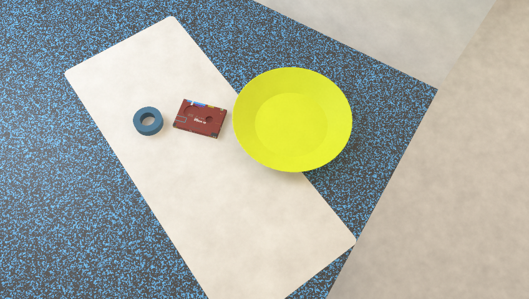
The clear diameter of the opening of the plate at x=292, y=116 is 24.9 cm.
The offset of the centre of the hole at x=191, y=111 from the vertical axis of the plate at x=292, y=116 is 21.7 cm.
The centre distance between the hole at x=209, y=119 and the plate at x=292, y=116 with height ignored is 17.7 cm.
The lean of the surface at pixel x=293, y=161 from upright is 57°.
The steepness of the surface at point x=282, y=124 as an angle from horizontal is 0°.
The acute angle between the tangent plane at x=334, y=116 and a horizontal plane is 33°.
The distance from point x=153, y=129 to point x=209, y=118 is 12.0 cm.
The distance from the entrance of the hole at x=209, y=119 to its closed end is 0.6 cm.
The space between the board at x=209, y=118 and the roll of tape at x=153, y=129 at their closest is 2.3 cm.
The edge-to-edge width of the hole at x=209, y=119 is 1.7 cm.
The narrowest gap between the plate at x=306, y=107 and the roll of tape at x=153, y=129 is 15.1 cm.
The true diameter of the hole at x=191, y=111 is 3.4 cm.
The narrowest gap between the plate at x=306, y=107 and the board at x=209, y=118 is 2.9 cm.
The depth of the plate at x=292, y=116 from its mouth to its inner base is 3.1 cm.
